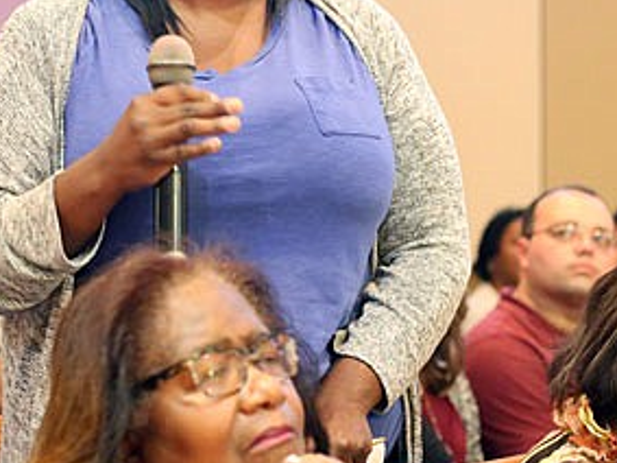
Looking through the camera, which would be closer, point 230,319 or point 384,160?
point 230,319

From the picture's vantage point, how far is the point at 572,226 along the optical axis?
5.24 m

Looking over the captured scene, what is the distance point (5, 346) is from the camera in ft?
6.83

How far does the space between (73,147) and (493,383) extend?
3.04 m

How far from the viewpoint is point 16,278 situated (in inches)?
75.6

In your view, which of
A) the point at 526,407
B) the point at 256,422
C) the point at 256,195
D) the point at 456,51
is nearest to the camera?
the point at 256,422

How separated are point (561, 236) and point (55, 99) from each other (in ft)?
10.9

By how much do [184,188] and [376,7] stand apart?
1.44 feet

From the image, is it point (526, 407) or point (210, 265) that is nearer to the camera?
point (210, 265)

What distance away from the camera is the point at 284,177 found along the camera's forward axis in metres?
2.00

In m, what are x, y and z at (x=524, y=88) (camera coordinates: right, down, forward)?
(1.00, -0.67, 9.32)

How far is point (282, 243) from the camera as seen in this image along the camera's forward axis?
2.01 metres

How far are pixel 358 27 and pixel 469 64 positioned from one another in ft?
24.1

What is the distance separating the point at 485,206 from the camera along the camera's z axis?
9.40 metres

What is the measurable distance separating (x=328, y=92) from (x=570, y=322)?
3185 millimetres

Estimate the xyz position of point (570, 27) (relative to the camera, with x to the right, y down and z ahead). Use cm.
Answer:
(121, -94, 926)

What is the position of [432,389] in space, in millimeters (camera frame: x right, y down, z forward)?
(295, 376, 4773)

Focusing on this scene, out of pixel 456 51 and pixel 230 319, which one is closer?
pixel 230 319

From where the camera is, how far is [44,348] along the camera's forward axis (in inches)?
79.1

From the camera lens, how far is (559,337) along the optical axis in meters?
5.04

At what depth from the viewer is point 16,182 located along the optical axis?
200cm

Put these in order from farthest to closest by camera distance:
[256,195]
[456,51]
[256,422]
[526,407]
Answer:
[456,51], [526,407], [256,195], [256,422]

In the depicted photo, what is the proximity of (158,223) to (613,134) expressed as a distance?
741 cm
